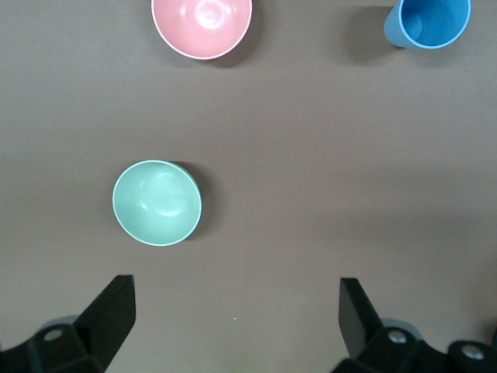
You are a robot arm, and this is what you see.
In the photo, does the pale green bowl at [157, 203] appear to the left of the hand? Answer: yes
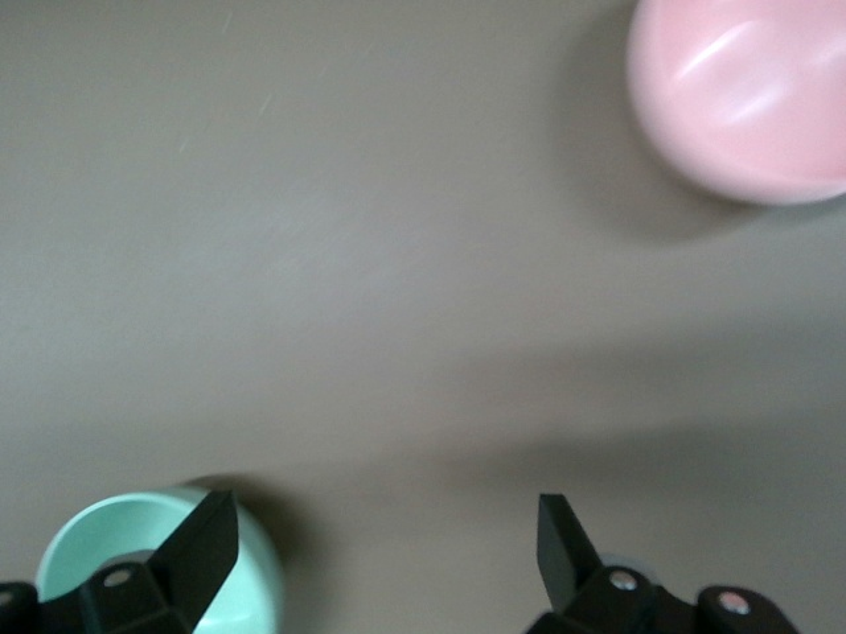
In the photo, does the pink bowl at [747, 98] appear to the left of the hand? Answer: no
